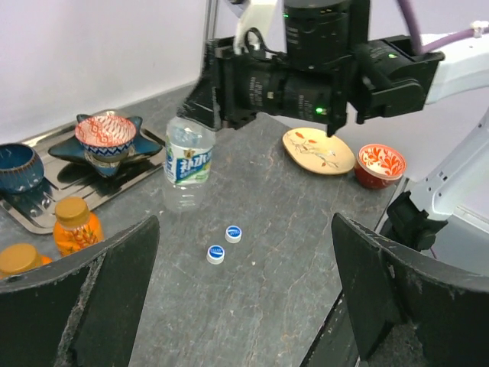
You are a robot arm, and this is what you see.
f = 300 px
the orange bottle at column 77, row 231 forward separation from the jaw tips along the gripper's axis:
13.4 cm
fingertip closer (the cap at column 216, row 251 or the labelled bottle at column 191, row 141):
the labelled bottle
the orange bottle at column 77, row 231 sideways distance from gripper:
23.8 cm left
